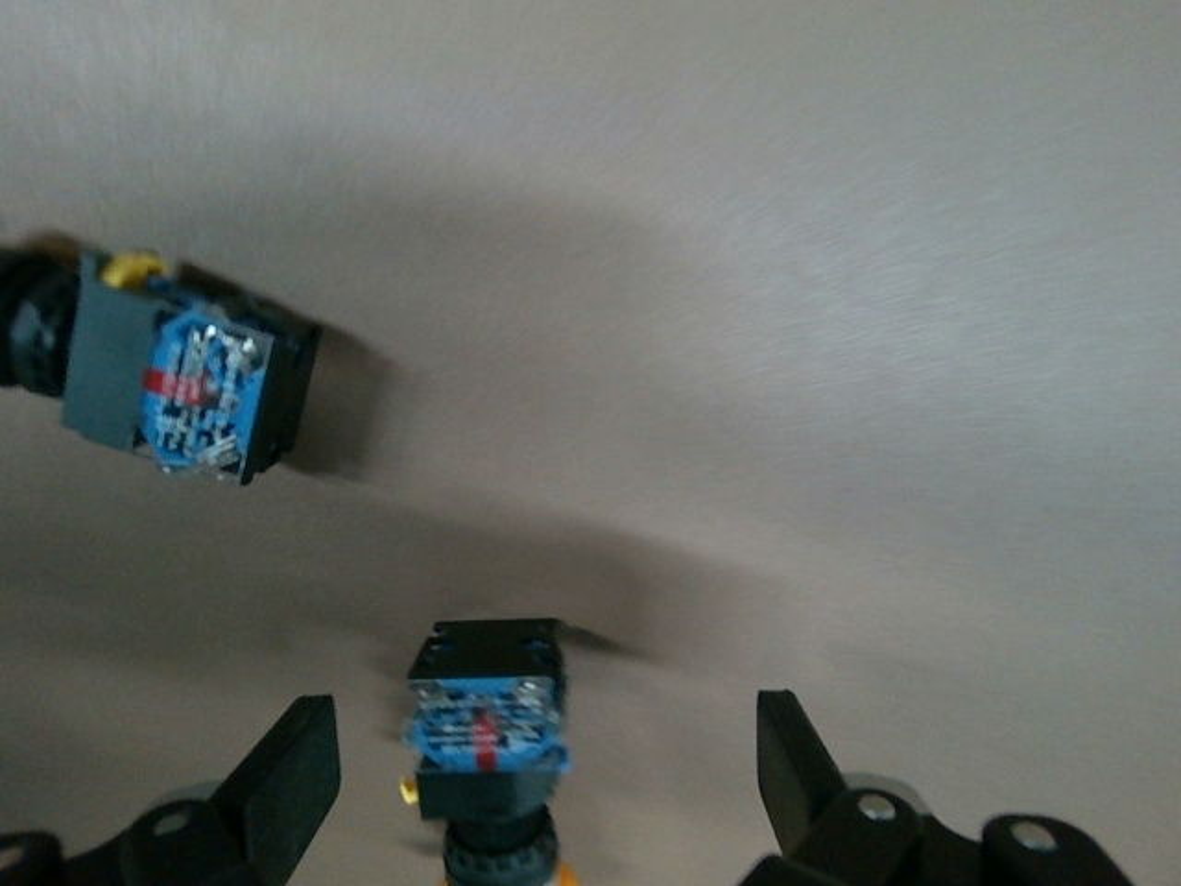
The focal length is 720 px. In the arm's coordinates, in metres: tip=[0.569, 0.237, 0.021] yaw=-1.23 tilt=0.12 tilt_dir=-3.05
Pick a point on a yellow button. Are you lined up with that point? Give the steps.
Yellow button: pixel (484, 744)
Where the gripper would land: (547, 705)
Offset right in the picture ≈ -0.014 m
Offset up in the picture ≈ -0.008 m
Picture right, in the arm's axes = (cos(yaw), sin(yaw)) = (cos(-1.23), sin(-1.23)) = (0.334, -0.942)
Picture up, in the arm's axes = (-sin(yaw), cos(yaw)) = (0.942, 0.334)
Move = offset right × picture right + offset up × picture up = -0.014 × (0.334, -0.942) + (-0.008) × (0.942, 0.334) = (-0.012, 0.011) m
New position = tip + move = (0.569, 0.237) + (-0.012, 0.011) = (0.557, 0.248) m
Length of the move = √((-0.012)² + 0.011²) = 0.016 m
Lined up (within 0.02 m)? 0.016 < 0.02, so yes
